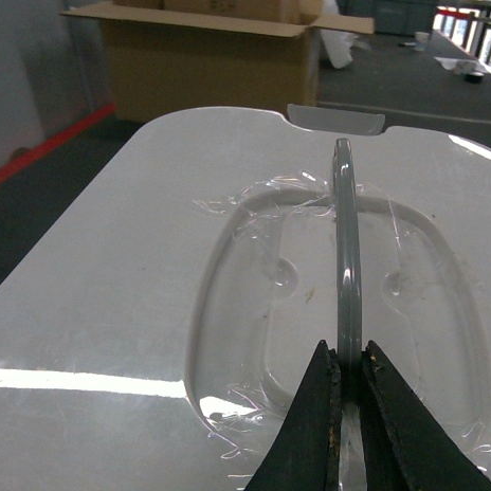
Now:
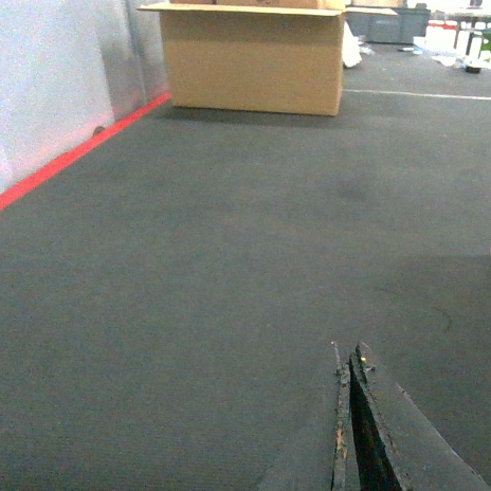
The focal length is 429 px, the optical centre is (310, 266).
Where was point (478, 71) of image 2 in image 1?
[479, 80]
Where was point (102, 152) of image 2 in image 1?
[10, 189]
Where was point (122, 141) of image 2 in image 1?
[41, 171]
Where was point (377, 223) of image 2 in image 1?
hidden
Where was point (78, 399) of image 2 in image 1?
out of view
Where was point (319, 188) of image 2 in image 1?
hidden
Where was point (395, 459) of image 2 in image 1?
on the gripper
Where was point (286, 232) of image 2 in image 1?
hidden
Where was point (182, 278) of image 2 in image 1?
hidden
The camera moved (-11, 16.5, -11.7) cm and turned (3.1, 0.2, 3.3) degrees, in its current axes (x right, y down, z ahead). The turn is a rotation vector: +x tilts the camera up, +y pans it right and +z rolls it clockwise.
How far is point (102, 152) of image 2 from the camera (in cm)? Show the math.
Same point in image 1: (10, 189)
Lens distortion: small
Corrected for the turn = (10, 189) rotated by (-3.1, -0.2, -3.3) degrees = (7, 230)
Parallax in x = 7 - 102 = -95 px
Pixels from centre = 7 - 310 = -303 px
Depth = (focal length * move right - pixels from centre * move ahead) / parallax = (429 * (-11) - (-303) * (-11.7)) / (-95) = (-4719 - 3545.1) / (-95) = -8264.1 / (-95) = 87.0 cm
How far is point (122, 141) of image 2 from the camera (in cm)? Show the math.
Same point in image 1: (41, 171)
Lens distortion: small
Corrected for the turn = (41, 171) rotated by (-3.1, -0.2, -3.3) degrees = (37, 210)
Parallax in x = 37 - 122 = -85 px
Pixels from centre = 37 - 310 = -273 px
Depth = (focal length * move right - pixels from centre * move ahead) / parallax = (429 * (-11) - (-273) * (-11.7)) / (-85) = (-4719 - 3194.1) / (-85) = -7913.1 / (-85) = 93.1 cm
